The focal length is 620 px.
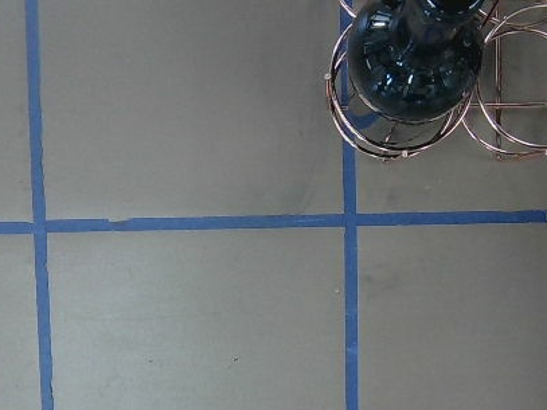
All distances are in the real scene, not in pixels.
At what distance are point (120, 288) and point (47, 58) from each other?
186mm

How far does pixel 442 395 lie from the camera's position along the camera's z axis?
0.478 meters

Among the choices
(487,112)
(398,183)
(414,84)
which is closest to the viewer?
(414,84)

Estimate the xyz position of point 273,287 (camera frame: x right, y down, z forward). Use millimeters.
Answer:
(0, 65, 491)

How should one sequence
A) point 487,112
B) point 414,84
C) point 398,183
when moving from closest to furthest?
point 414,84, point 487,112, point 398,183

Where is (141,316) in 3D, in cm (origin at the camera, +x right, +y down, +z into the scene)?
(-10.4, 8.9, 50.1)

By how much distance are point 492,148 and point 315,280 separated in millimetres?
169

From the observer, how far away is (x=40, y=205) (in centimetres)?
50.8

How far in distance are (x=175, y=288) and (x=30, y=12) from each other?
240 mm

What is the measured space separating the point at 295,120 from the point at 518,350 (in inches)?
9.95

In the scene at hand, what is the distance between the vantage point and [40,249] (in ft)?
1.670

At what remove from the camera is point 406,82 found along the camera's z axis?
0.309 meters

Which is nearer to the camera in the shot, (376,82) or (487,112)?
(376,82)

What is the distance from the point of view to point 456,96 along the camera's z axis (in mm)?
315

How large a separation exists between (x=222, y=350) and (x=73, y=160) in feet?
0.620

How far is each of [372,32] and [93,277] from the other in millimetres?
308

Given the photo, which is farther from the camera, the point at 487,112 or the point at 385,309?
the point at 385,309

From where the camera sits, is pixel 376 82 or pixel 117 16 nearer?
pixel 376 82

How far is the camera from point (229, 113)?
0.492 metres

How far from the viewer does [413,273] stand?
479 mm

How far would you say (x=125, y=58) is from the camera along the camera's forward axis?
19.69 inches

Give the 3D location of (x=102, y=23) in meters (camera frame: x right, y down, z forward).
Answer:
(-0.130, -0.139, 0.502)

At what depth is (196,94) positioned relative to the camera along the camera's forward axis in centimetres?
49.5
